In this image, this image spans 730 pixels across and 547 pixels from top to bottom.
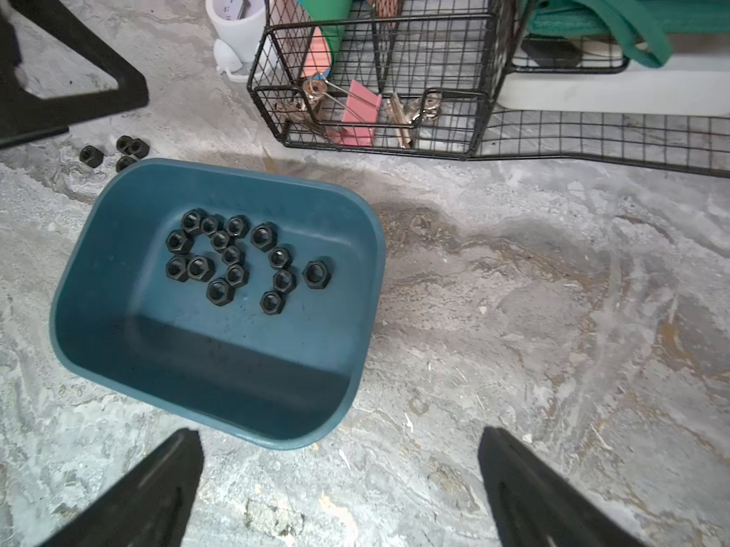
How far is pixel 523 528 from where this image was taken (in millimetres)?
82

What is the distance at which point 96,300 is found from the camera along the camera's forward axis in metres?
0.249

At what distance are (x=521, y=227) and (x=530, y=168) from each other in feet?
0.171

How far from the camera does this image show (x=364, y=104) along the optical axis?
0.951 feet

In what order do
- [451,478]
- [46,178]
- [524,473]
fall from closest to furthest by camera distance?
[524,473]
[451,478]
[46,178]

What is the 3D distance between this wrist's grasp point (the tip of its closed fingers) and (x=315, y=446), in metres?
0.165

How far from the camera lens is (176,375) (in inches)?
9.70

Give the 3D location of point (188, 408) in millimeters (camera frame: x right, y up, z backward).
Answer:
(-114, -81, -190)

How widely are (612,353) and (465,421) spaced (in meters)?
0.115

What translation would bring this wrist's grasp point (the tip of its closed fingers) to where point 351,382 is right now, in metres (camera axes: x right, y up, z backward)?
(-0.002, -0.011, -0.089)

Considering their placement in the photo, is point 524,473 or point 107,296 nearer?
point 524,473

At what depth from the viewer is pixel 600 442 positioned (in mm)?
222

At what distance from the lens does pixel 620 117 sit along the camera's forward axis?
0.905 feet

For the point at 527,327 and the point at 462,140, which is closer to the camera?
the point at 527,327

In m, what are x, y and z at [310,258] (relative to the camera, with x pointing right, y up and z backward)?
(-0.051, 0.013, -0.274)

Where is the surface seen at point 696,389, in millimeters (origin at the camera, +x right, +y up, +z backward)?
(222, -73, -224)

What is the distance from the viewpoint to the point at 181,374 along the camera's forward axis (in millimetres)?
251

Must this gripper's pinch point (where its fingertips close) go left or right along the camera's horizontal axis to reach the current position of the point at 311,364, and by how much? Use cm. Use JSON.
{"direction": "left", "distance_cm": 3.8}

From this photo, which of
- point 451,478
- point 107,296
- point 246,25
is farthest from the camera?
point 246,25

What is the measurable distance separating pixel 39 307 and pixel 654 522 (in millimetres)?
542

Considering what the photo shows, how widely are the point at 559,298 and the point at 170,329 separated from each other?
1.085ft

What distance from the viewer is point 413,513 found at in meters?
0.221

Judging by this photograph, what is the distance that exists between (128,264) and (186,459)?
0.262m

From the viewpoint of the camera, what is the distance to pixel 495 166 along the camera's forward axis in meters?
0.281

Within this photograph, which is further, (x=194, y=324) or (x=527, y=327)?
(x=194, y=324)

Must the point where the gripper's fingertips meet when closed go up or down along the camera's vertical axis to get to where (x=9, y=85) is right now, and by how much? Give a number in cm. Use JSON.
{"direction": "up", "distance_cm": 11.4}

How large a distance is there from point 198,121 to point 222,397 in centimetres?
28.5
